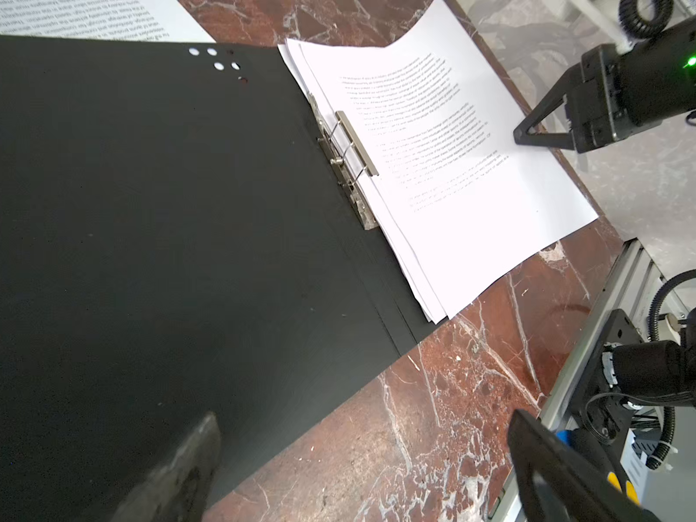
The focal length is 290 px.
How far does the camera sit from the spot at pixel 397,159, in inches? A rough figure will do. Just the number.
12
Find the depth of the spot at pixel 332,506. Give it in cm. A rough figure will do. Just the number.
19
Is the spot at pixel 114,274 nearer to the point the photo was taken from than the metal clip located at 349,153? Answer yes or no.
yes
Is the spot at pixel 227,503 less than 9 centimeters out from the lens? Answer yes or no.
no
